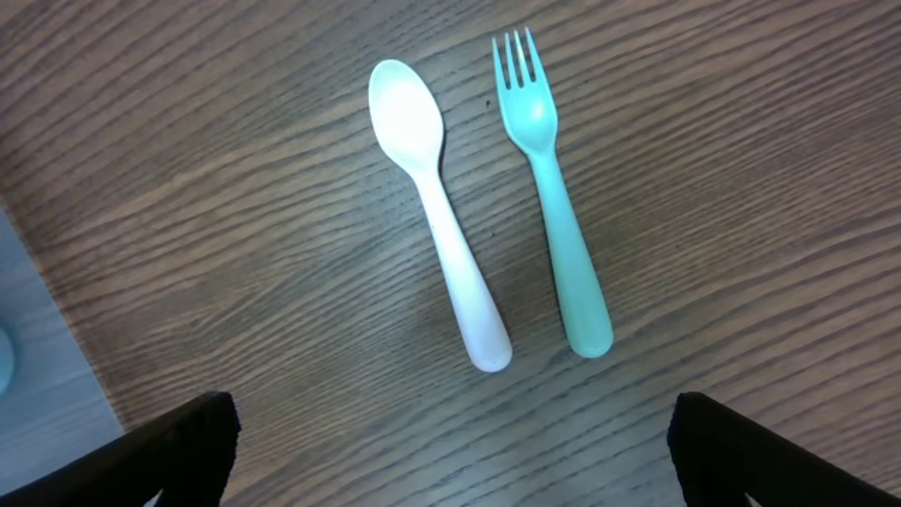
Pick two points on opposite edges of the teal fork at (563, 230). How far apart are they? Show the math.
Physical span ≈ 16.2 cm
Opposite edges: (506, 34), (600, 354)
Apparent span = √((600 - 506)² + (354 - 34)²) = 334 px
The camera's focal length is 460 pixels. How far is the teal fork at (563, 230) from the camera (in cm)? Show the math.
Depth = focal length · physical span / apparent span = 460 · 16.2 / 334 = 22.3 cm
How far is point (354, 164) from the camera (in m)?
0.23
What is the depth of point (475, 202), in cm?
22.9
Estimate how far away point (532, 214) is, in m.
0.23
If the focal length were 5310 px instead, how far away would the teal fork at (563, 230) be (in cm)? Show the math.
Depth = focal length · physical span / apparent span = 5310 · 16.2 / 334 = 257.6 cm
